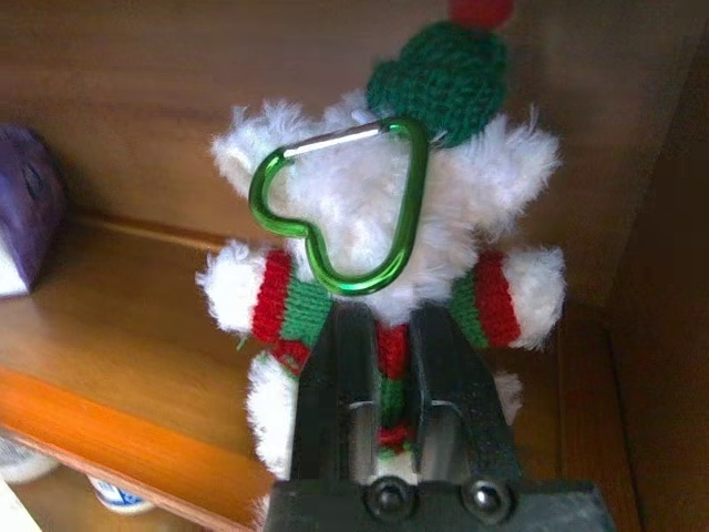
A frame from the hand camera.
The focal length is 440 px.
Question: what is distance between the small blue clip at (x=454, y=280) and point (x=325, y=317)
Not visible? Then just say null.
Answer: null

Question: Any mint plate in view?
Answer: no

